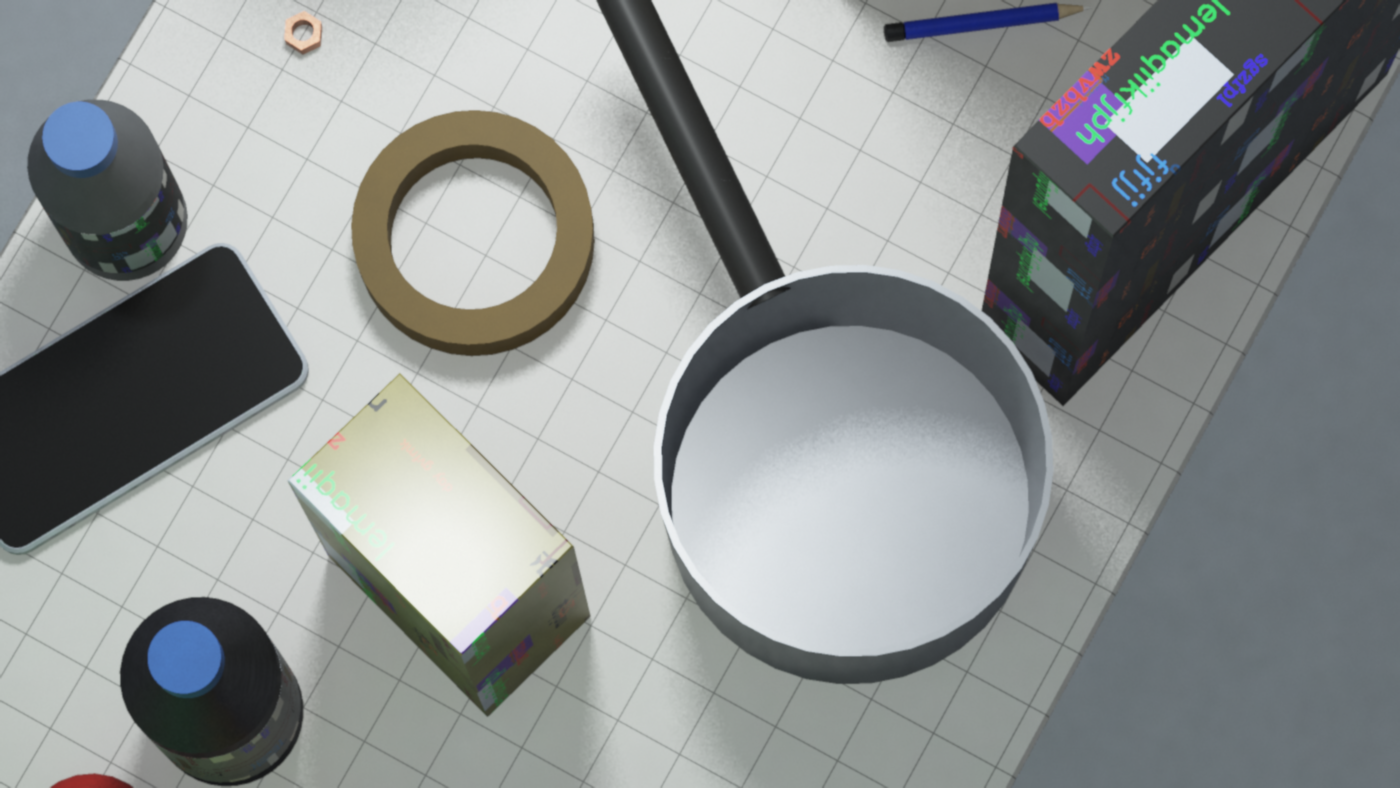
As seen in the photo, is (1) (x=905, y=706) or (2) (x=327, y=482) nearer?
(2) (x=327, y=482)

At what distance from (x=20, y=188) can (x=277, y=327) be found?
979 millimetres

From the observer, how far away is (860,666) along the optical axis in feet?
6.355

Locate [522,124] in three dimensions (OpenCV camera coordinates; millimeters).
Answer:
(-80, -121, 2028)

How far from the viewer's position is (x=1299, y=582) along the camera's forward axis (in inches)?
113.98

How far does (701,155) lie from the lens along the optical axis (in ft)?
6.359

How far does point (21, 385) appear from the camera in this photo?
6.634 feet

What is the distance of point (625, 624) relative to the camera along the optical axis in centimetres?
200.3

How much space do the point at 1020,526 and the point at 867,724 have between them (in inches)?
4.39

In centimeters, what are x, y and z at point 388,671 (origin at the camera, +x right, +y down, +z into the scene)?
(-13.8, 12.3, 200.0)

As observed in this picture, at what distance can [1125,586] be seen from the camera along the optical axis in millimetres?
2896

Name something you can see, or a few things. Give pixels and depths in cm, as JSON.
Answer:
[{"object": "pen", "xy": [979, 21], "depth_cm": 205.1}]

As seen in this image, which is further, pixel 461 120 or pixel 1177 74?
pixel 461 120

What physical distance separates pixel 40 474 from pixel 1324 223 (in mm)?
1176

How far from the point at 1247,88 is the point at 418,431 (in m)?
0.368

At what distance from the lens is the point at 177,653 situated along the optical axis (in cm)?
184.7

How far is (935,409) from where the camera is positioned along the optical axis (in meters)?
2.017

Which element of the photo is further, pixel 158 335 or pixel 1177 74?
pixel 158 335
